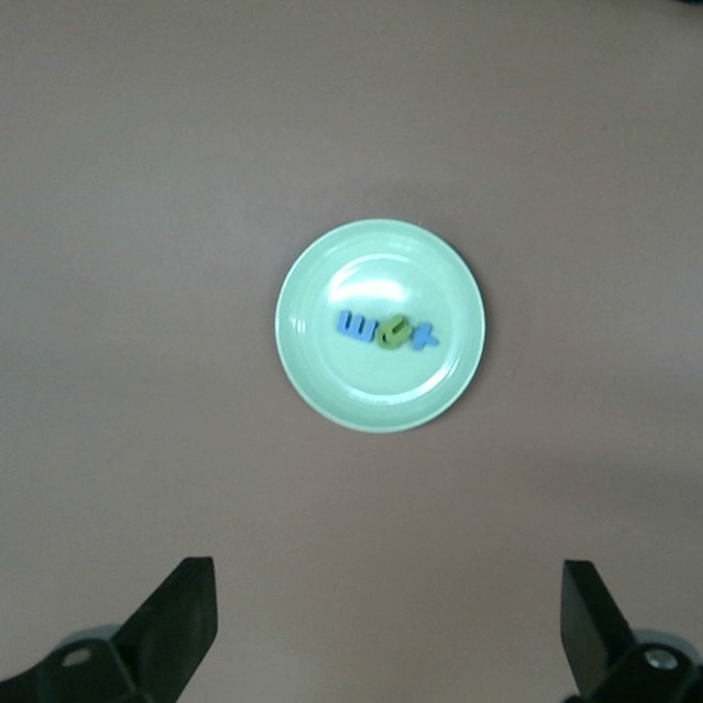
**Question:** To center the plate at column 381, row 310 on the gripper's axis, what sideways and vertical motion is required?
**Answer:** Shift 3.3 cm to the left and 8.5 cm up.

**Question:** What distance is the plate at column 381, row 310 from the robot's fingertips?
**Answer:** It's 42.9 cm.

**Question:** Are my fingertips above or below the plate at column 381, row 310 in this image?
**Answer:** In the image, the fingertips are below the plate at column 381, row 310.

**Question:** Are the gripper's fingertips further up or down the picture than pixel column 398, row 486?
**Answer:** In the picture, the gripper's fingertips appear further down.

